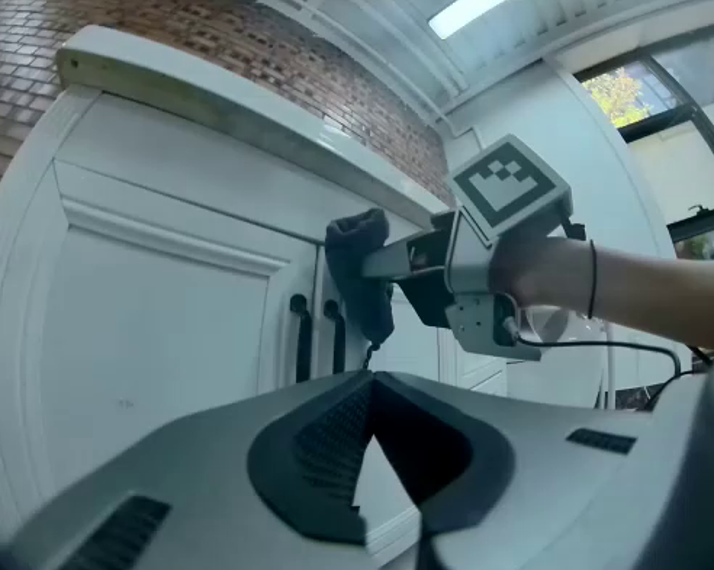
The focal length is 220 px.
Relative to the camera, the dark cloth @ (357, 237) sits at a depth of 212 mm.
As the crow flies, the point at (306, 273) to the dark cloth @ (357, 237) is 78 mm.
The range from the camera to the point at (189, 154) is 173 mm.
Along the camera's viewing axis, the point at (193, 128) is 174 mm out.
